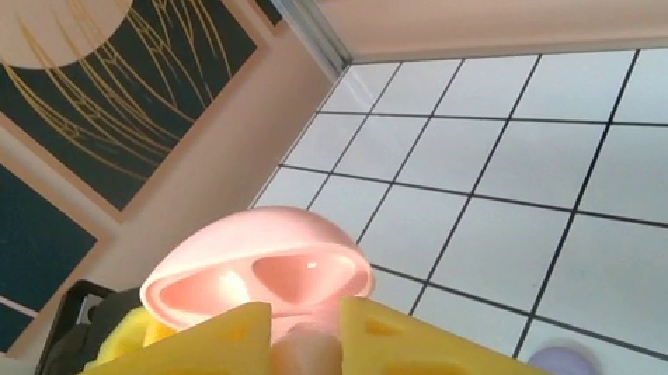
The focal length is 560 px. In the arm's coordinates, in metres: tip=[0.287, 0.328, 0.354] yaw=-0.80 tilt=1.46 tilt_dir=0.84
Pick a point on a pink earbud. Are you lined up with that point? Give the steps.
Pink earbud: at (309, 374)
Going straight down, the gripper lands at: (306, 332)
Gap right in the image ≈ 0.002 m
Gap up in the image ≈ -0.010 m
Image right, in the arm's axes = (cos(yaw), sin(yaw)) = (cos(-0.80), sin(-0.80)) = (0.697, -0.717)
Image up, in the arm's axes = (-sin(yaw), cos(yaw)) = (0.717, 0.697)
Move = gap right × image right + gap up × image up = 0.002 × (0.697, -0.717) + (-0.010) × (0.717, 0.697) = (-0.006, -0.008) m
Target = tip + move = (0.287, 0.328) + (-0.006, -0.008) = (0.281, 0.320) m
Length of the move = √((-0.006)² + (-0.008)²) = 0.010 m
Lined up (within 0.02 m)? 0.010 < 0.02, so yes
